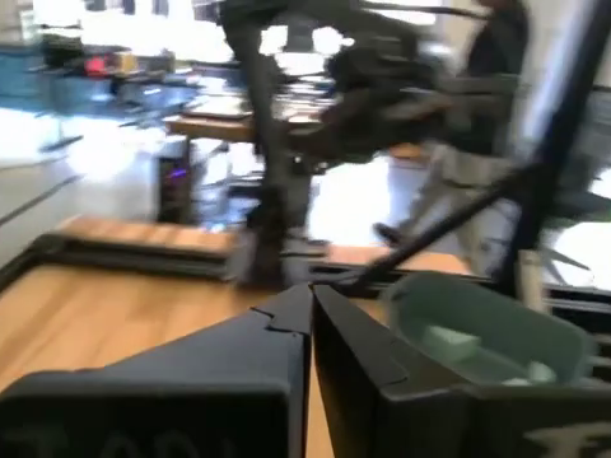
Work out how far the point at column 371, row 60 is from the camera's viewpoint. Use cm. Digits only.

38.2

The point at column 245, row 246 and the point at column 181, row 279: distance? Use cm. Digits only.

11.1

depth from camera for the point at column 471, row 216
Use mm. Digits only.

584

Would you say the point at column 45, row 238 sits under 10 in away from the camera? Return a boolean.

False

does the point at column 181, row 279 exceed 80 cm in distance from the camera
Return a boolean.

False

